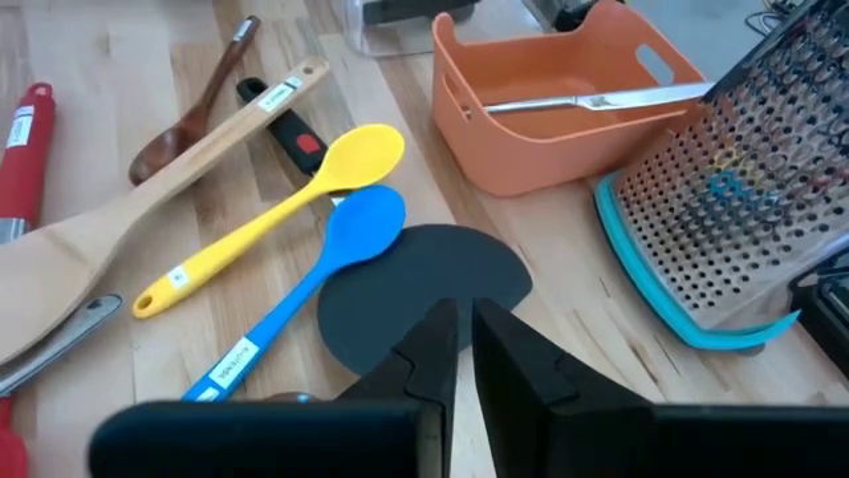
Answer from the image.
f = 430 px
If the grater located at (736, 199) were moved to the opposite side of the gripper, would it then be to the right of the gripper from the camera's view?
No
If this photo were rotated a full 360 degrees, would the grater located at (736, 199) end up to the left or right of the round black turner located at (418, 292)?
Right
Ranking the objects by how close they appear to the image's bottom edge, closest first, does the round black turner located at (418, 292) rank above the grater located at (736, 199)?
Yes
